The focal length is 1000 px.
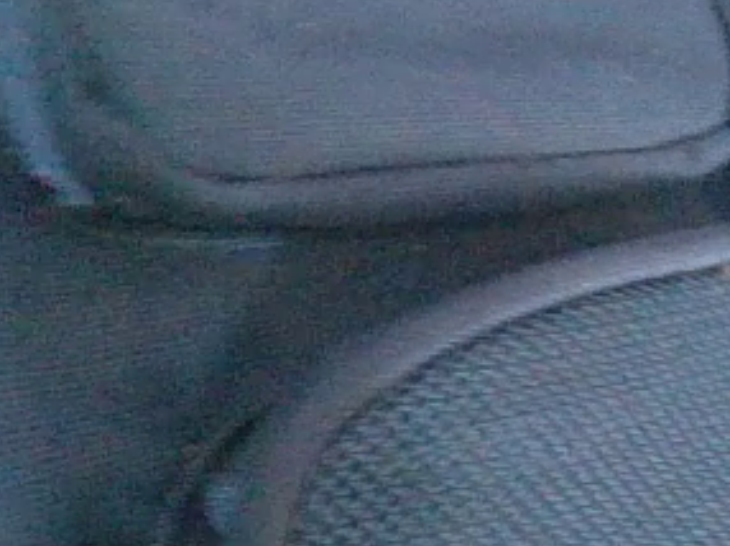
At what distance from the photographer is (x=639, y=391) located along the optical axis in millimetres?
130

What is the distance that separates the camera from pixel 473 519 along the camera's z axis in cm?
11.3

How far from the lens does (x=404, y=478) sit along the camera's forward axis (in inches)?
4.34

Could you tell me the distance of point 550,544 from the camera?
0.117 metres

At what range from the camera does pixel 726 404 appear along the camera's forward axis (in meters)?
0.137
